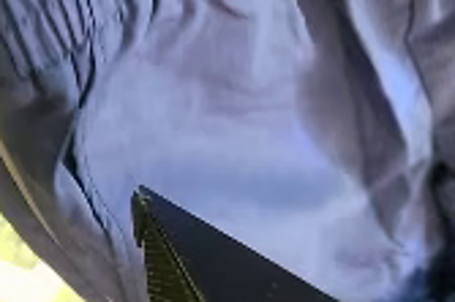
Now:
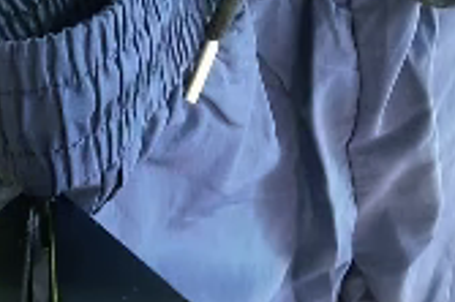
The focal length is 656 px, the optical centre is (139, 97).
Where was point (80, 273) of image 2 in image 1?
on the gripper
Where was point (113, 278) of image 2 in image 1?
on the gripper
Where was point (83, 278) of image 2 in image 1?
on the gripper
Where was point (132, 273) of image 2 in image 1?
on the gripper
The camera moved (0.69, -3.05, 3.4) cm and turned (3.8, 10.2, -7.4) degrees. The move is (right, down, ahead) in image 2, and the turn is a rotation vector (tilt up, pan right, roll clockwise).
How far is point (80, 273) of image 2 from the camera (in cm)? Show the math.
Match in image 1: it moves with the camera, so can't triangulate
Estimated depth: about 11.3 cm
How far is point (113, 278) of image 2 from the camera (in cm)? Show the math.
Match in image 1: it moves with the camera, so can't triangulate
Estimated depth: about 11.1 cm
